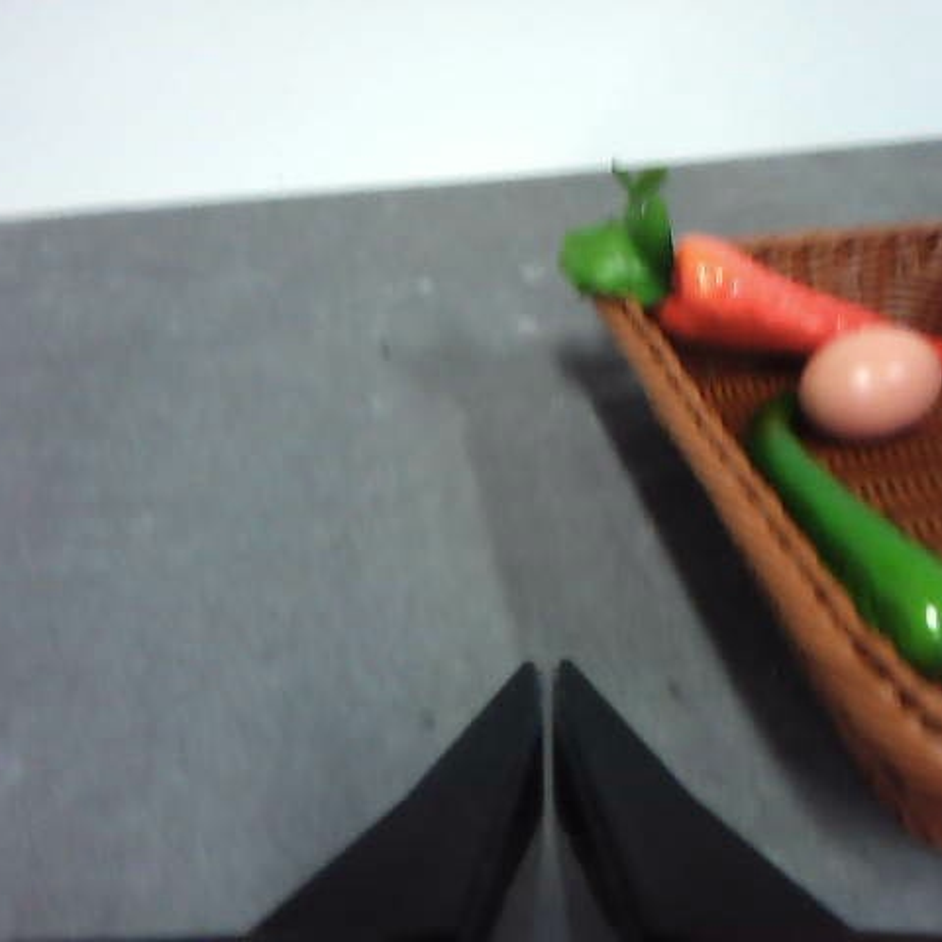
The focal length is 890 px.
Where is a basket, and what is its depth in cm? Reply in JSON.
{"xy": [929, 756], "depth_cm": 17.9}
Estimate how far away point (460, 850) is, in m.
0.076
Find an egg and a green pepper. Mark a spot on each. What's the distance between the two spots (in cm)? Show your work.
Egg: at (868, 381), depth: about 34.6 cm
Green pepper: at (868, 548), depth: about 27.0 cm
Difference in the image plane: about 6.4 cm
Depth difference = 34.6 - 27.0 = 7.6 cm
Straight-line distance = sqrt(difference in the image plane^2 + depth difference^2) = sqrt(6.4^2 + 7.6^2) = 9.9 cm
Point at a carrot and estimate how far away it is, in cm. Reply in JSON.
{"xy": [768, 305], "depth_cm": 37.1}
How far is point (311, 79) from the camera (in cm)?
66.2
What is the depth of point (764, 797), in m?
0.248
